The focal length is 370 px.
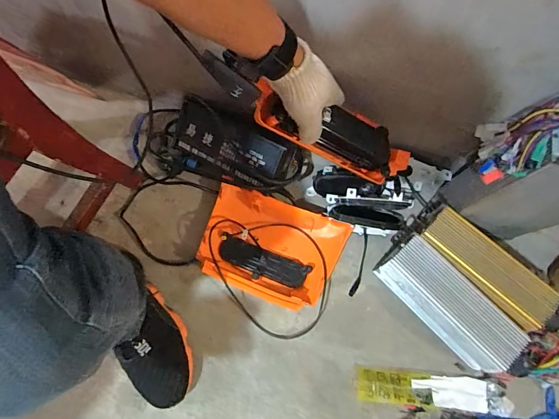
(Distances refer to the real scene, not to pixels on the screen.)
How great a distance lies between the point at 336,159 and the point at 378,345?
1.074ft

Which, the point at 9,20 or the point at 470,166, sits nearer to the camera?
the point at 470,166

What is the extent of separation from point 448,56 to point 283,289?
428mm

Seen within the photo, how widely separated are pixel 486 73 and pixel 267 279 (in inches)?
17.71

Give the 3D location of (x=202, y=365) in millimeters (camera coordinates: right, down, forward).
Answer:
(-128, 260, 622)

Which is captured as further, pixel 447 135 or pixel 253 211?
pixel 253 211

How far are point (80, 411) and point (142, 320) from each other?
0.641 ft

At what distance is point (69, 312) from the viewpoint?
22.0cm

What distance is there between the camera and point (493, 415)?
591 millimetres

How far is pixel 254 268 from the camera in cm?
65.6

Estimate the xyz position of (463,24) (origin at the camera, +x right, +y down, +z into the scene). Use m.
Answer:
(0.210, -0.212, 0.426)

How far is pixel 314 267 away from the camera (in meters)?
0.66

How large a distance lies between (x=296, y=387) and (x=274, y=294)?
0.525 feet

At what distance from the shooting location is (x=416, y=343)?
640 mm

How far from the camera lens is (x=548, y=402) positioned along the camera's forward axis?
0.60 m

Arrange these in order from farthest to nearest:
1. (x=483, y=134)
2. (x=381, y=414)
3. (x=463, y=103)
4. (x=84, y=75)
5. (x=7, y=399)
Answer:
(x=84, y=75)
(x=381, y=414)
(x=463, y=103)
(x=483, y=134)
(x=7, y=399)

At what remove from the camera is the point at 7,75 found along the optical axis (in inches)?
15.09

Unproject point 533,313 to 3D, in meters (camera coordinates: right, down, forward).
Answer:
(0.372, 0.153, 0.547)

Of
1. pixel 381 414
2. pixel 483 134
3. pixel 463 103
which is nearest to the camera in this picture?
pixel 483 134

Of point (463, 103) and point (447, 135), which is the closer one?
point (463, 103)

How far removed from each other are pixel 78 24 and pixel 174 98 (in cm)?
19.5

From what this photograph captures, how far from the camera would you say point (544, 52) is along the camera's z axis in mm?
428

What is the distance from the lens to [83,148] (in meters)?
0.52
